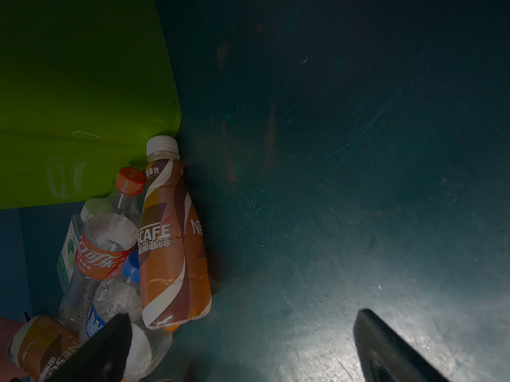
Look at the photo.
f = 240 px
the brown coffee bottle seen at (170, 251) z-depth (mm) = 195
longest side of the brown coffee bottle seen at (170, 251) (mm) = 164
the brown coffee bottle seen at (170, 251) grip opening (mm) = 55
